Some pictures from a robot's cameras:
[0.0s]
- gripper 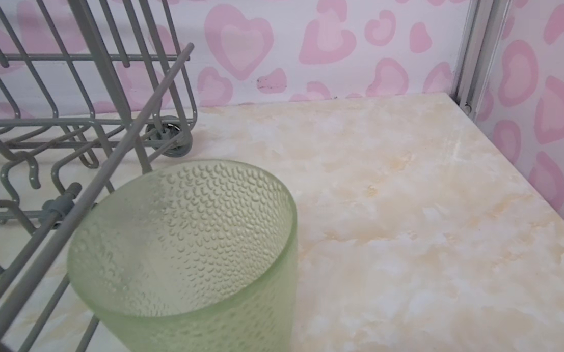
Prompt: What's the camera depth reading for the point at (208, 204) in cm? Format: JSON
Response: {"value_cm": 16.8}

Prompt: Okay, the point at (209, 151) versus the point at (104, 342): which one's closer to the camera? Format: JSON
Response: {"value": "point at (104, 342)"}

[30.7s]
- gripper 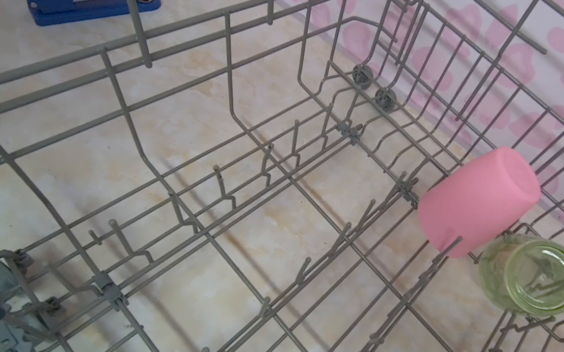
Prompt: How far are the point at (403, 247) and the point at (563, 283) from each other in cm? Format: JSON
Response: {"value_cm": 17.8}

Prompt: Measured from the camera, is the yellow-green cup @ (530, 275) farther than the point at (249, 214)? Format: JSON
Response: {"value": false}

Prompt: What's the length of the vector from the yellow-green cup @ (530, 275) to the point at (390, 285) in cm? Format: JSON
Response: {"value_cm": 14.1}

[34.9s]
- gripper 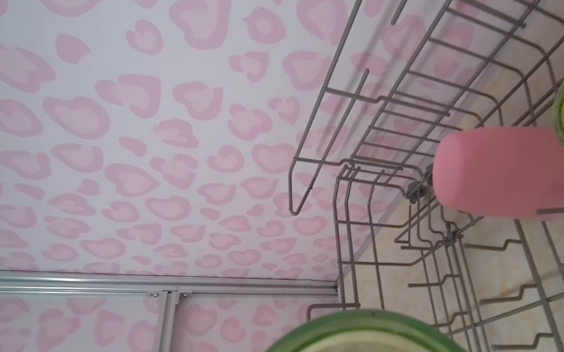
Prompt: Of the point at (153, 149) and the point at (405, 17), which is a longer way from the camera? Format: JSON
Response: {"value": "point at (153, 149)"}

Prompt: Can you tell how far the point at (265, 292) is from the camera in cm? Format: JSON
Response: {"value_cm": 86.2}

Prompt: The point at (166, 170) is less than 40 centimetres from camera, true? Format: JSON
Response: {"value": false}

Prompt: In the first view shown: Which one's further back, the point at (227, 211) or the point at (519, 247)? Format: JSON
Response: {"value": "point at (519, 247)"}

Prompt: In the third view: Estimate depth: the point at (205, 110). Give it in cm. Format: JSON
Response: {"value_cm": 53.3}

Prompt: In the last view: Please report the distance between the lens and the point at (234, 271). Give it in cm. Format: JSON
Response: {"value_cm": 84.6}

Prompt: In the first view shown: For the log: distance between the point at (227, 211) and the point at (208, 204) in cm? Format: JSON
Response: {"value_cm": 0.8}

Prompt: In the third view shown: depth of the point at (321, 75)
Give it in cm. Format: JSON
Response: {"value_cm": 48.5}

